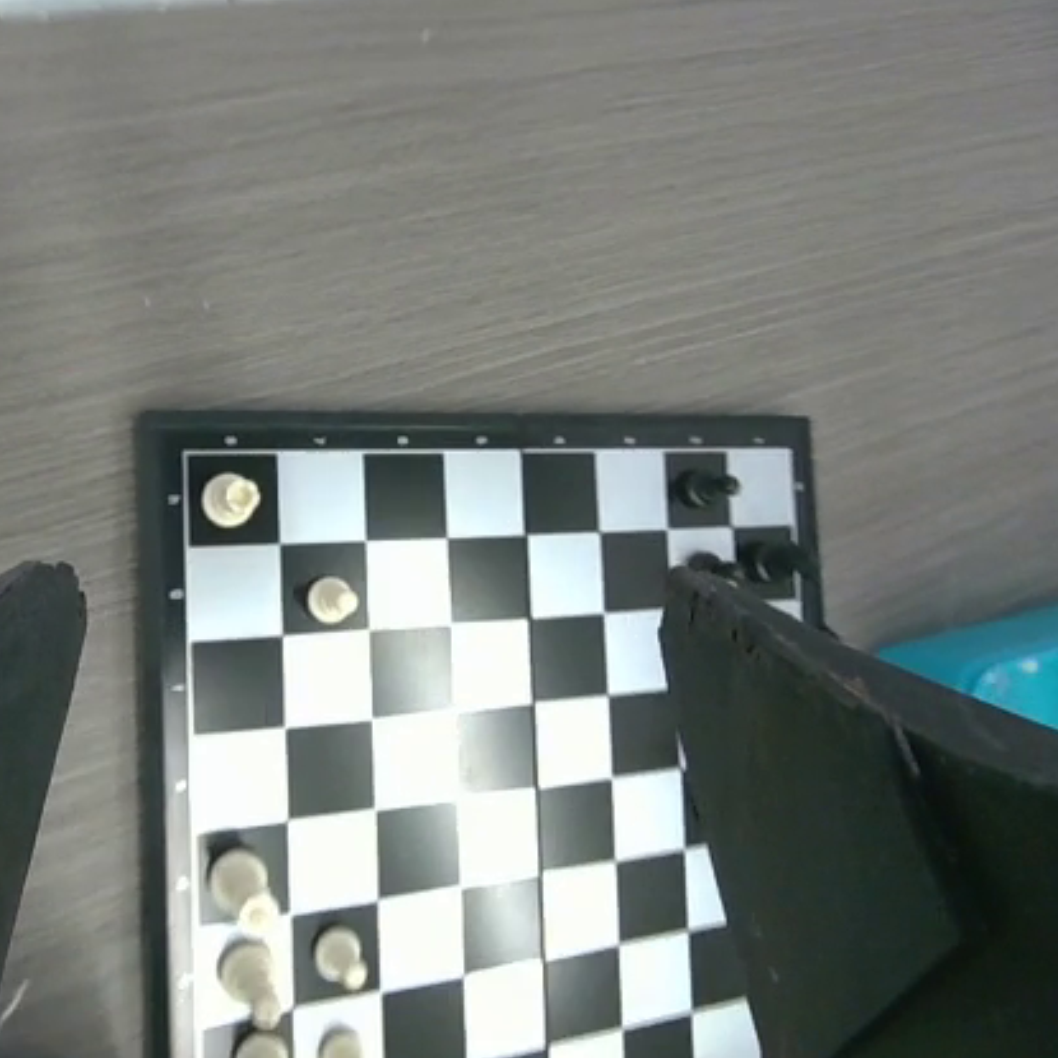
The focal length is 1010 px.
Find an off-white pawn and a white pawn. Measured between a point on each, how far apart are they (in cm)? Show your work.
Off-white pawn: pixel (246, 967), depth ≈ 32.9 cm
White pawn: pixel (240, 885), depth ≈ 33.1 cm
Offset in the image plane ≈ 2.7 cm
Depth offset = 33.1 - 32.9 = 0.2 cm
Distance = √(offset in the image plane² + depth offset²) = √(2.7² + 0.2²) = 2.7 cm
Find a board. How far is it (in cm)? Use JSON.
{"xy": [449, 771], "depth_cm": 36.3}
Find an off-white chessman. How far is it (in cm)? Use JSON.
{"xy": [228, 495], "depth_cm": 34.0}
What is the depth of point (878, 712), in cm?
8.9
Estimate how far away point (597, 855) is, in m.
0.380
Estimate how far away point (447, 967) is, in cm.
35.7
